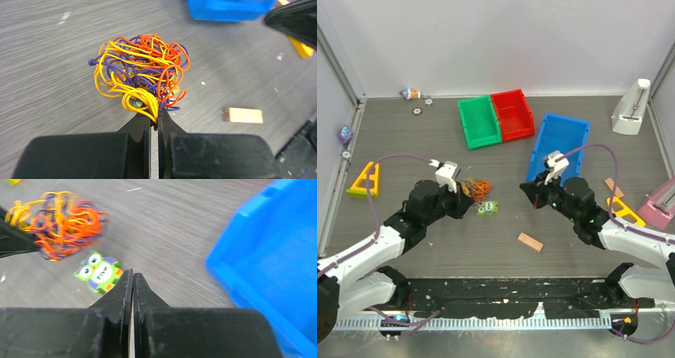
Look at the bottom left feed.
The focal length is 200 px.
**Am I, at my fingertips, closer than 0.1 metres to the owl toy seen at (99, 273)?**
nope

